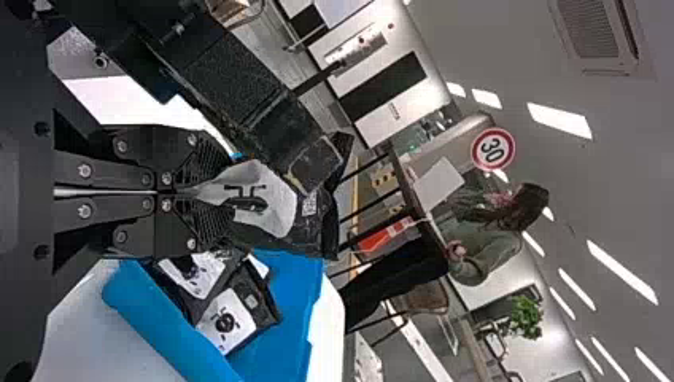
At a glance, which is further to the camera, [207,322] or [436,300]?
[436,300]

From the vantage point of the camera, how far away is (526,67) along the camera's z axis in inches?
152.55

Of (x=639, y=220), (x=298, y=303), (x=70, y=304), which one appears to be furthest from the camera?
(x=639, y=220)

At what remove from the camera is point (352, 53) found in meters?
6.75

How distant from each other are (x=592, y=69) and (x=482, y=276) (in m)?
2.31

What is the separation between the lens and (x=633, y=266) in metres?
3.84

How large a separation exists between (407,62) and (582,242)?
433.7cm

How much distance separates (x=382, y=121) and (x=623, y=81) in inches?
182.81

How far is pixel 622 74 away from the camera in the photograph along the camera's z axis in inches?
100.21

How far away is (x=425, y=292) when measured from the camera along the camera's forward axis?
8.286 ft

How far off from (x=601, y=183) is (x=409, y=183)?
3004 mm

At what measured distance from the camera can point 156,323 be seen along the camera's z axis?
0.973 ft

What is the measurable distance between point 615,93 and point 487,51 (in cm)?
212.3

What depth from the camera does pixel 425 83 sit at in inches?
270.26

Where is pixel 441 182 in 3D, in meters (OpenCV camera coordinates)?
(0.505, -0.038, 1.756)

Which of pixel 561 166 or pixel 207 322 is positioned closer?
pixel 207 322

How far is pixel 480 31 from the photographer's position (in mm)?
4456

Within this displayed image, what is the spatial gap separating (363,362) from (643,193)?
2906mm

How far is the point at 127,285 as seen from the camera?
281 mm

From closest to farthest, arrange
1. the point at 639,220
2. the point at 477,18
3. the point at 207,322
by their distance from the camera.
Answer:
the point at 207,322
the point at 639,220
the point at 477,18

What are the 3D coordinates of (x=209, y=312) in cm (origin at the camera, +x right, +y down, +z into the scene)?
(-13.6, 12.6, 35.1)

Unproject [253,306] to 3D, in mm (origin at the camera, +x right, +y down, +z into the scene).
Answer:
(-102, 134, 396)

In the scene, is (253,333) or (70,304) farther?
(253,333)
